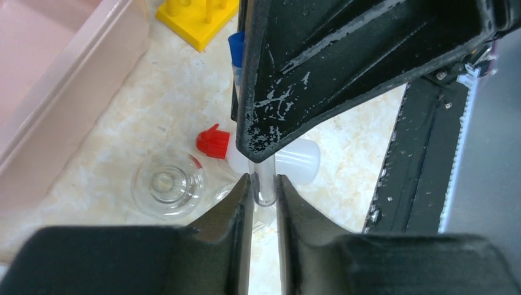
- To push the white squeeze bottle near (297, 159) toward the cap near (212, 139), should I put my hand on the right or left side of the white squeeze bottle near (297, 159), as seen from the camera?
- right
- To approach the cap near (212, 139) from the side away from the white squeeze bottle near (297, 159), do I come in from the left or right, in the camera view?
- left
